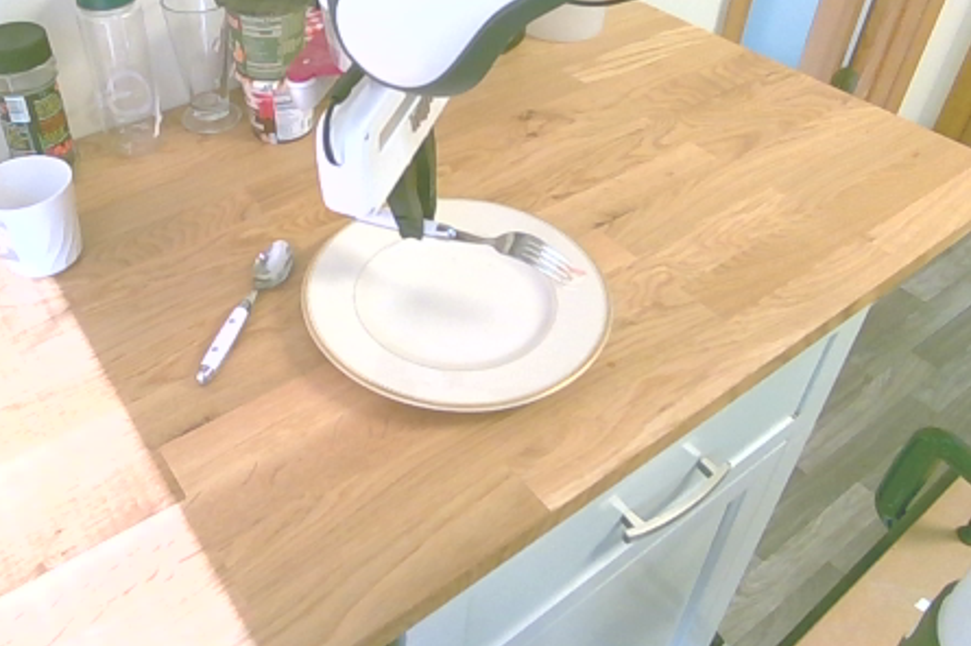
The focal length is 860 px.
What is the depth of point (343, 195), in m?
0.572
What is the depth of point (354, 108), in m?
0.556
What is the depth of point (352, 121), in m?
0.548
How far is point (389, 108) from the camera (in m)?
0.575
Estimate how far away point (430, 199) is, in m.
0.700
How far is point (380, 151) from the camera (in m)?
0.577
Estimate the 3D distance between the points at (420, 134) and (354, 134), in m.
0.100
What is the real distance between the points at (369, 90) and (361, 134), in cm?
3.8
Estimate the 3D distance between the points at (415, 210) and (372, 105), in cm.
14.2
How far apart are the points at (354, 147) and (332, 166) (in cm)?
2.4
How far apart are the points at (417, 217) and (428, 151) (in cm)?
5.3
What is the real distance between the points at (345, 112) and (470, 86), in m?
0.133
